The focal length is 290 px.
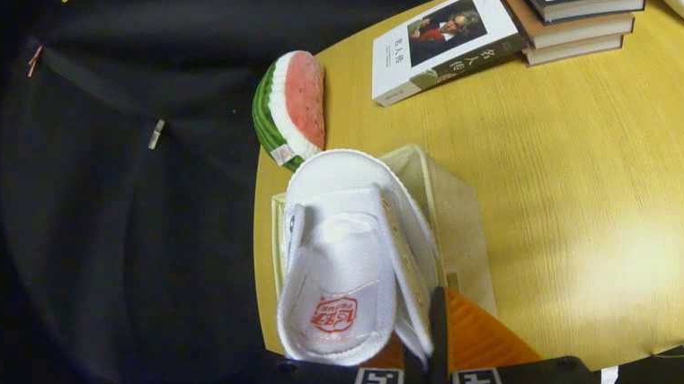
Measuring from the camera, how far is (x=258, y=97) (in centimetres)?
54.6

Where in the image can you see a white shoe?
(339,254)

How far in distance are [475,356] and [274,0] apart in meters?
0.81

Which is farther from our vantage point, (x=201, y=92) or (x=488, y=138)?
(x=201, y=92)

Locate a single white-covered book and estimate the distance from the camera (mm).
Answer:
[443,44], 378 mm

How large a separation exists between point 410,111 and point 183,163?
0.83m

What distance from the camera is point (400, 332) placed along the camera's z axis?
0.319 feet

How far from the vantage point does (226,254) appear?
3.086 ft

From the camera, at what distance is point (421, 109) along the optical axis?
1.473 feet

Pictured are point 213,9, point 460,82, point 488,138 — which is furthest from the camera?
point 213,9

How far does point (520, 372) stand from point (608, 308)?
12.09 inches

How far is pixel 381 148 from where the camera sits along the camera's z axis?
1.593 feet

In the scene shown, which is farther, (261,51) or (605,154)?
(261,51)

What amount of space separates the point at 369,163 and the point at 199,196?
37.05 inches

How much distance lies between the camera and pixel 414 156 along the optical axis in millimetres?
232

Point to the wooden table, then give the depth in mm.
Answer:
(636, 183), 213 mm

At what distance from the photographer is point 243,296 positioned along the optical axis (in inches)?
35.76

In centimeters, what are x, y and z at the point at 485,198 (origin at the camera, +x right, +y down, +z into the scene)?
(18.5, 1.2, 34.9)

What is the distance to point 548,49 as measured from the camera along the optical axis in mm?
285

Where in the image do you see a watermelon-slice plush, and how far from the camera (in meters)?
(291,107), 0.515 meters

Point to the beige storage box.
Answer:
[462,219]

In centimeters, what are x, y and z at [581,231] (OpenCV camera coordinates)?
(26.9, 6.0, 25.6)
